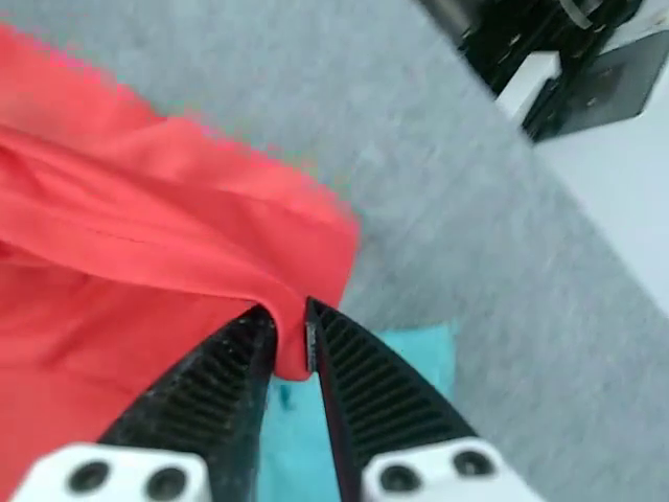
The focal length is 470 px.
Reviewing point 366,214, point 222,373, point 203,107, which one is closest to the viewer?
point 222,373

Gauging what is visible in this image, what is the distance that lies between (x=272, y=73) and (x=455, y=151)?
141 mm

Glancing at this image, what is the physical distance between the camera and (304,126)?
30.2cm

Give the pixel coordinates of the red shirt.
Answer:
[136, 260]

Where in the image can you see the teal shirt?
(418, 367)

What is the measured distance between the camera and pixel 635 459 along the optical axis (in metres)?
0.410

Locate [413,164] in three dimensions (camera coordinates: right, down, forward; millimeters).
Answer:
(59, -55, 331)

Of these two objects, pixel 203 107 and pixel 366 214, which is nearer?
pixel 203 107

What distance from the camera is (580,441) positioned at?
1.265ft

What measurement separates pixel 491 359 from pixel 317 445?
0.516 feet

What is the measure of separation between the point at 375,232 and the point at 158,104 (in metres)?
0.155

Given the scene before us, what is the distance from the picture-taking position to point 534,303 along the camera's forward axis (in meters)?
0.370

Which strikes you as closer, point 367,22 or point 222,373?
point 222,373

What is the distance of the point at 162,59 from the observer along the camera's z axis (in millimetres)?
270

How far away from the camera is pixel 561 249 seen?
1.251 feet

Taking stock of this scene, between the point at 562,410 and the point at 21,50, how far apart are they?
0.434 metres

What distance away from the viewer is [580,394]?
38.6 centimetres

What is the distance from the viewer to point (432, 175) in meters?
0.337

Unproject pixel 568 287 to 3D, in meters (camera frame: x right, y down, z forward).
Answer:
(0.192, 0.034, 0.383)
